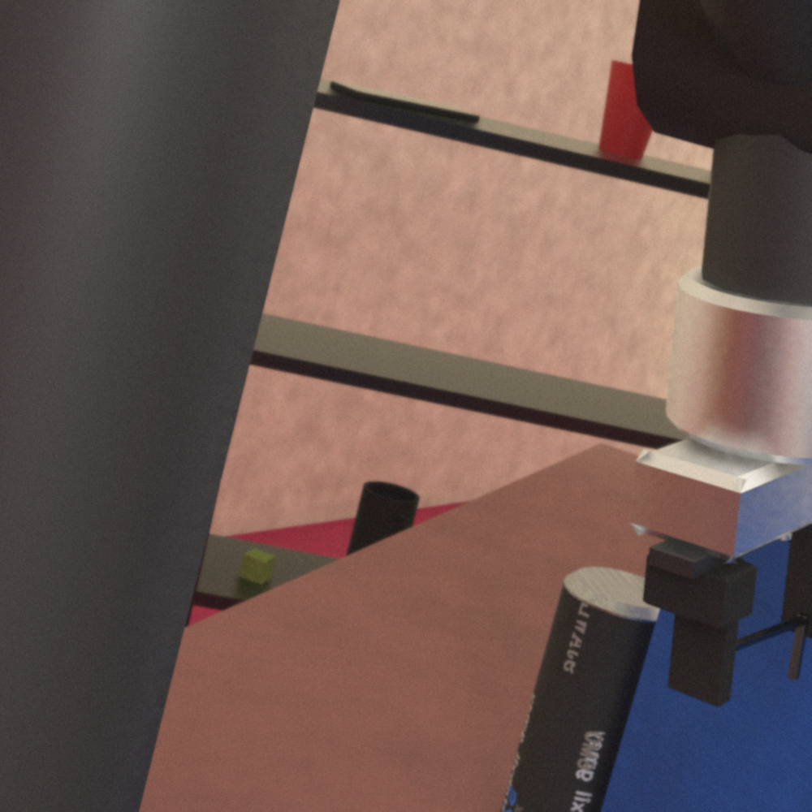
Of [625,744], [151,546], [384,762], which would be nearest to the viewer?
[151,546]

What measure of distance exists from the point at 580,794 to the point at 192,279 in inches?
22.63

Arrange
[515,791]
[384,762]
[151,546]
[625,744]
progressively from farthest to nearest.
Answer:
[384,762]
[515,791]
[625,744]
[151,546]

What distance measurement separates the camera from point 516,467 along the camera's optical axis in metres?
4.701

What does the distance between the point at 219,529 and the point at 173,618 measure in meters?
3.609

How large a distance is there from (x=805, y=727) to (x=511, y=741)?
1.051 ft

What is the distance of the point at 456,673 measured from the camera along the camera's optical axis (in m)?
0.992

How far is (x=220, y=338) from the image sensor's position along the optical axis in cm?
24.0

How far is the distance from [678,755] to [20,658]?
493 mm

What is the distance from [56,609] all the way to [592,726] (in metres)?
0.549

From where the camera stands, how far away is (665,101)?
50.0cm

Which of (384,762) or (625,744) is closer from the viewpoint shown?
(625,744)

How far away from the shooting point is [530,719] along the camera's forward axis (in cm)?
78.1

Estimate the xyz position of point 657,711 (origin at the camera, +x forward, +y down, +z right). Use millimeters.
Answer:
(712, 123, 101)

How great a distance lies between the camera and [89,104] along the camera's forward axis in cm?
22.0

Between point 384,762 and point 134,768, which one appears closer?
point 134,768

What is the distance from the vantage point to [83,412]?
9.07 inches

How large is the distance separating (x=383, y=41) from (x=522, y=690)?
288.2 centimetres

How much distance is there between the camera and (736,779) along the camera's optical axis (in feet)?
2.138

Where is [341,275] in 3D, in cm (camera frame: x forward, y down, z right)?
(386.8, -28.6, -14.2)

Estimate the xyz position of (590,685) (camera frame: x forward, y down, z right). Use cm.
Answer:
(75.6, 12.0, 7.9)

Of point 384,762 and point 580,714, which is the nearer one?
point 580,714

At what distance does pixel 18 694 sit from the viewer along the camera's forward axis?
0.783 feet
